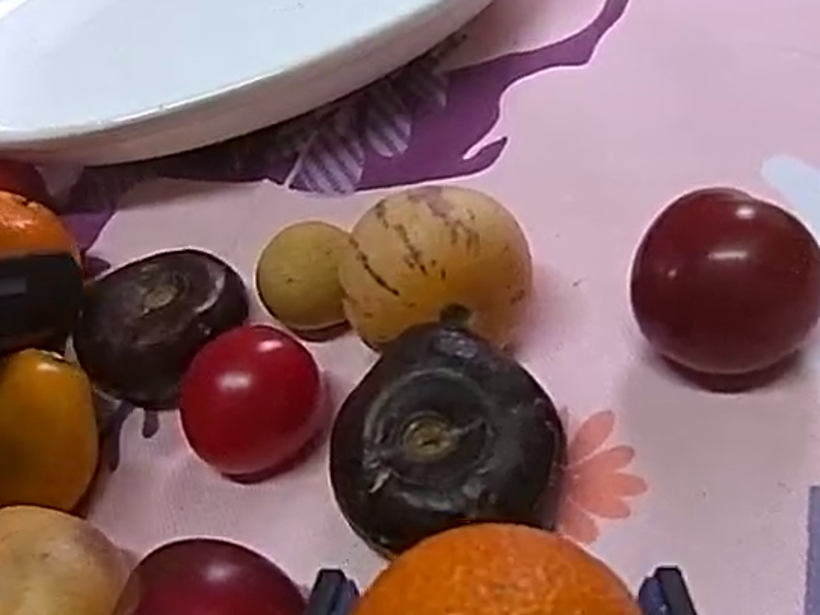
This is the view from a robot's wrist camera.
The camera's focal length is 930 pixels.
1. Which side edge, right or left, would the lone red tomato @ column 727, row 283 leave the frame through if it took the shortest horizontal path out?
right
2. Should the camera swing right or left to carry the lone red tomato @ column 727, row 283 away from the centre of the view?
left
